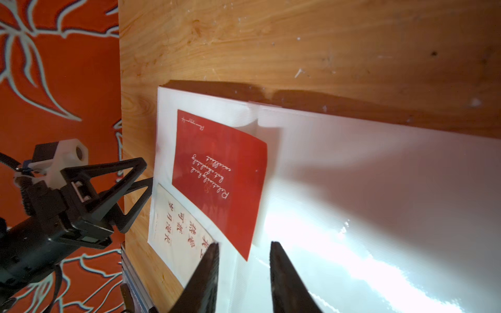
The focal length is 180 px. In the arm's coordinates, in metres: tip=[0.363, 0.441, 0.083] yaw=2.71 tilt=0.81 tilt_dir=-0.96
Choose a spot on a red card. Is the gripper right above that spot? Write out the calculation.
Red card: at (220, 160)
Where the gripper would land: (293, 219)
Offset right in the picture ~ -0.072 m
Offset up in the picture ~ 0.037 m
Picture right, in the arm's axes = (cos(yaw), sin(yaw)) = (cos(2.71), sin(2.71)) = (-0.908, 0.418)
Picture up, in the arm's axes = (-sin(yaw), cos(yaw)) = (-0.418, -0.908)
Move = offset right * picture right + offset up * picture up = -0.072 * (-0.908, 0.418) + 0.037 * (-0.418, -0.908) = (0.050, -0.064) m
New position = tip + move = (0.363, 0.441) + (0.050, -0.064) = (0.413, 0.377) m
Distance to move = sqrt(0.050**2 + (-0.064)**2) = 0.081 m
Lined up (within 0.02 m)? 0.081 >= 0.02, so no
